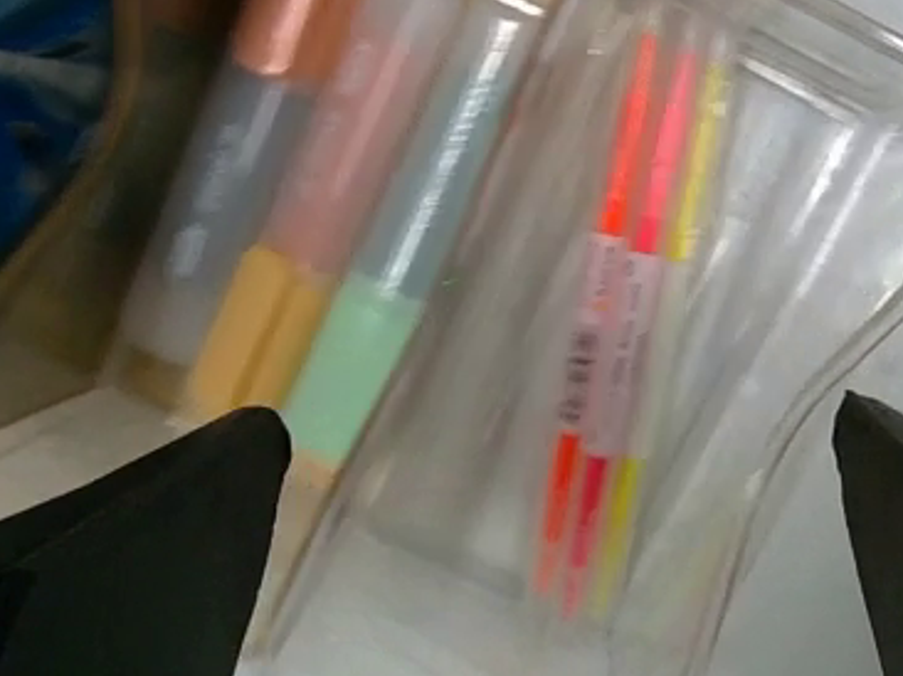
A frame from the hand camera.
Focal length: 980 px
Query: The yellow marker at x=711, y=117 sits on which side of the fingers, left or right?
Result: right
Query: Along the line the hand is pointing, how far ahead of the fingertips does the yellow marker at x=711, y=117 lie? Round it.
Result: roughly 10 centimeters
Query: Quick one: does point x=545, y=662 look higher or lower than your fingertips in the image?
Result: lower
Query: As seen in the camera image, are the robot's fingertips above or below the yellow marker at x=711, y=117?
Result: below
